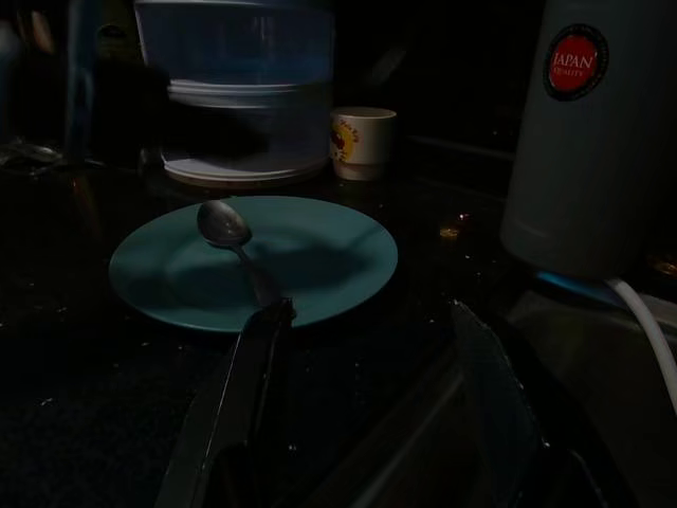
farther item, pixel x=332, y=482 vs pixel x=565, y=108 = pixel x=565, y=108
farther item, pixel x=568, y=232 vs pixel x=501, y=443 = pixel x=568, y=232
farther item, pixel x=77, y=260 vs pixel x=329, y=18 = pixel x=329, y=18
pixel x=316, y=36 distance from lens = 53.0 centimetres
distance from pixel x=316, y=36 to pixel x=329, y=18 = 2.6 centimetres
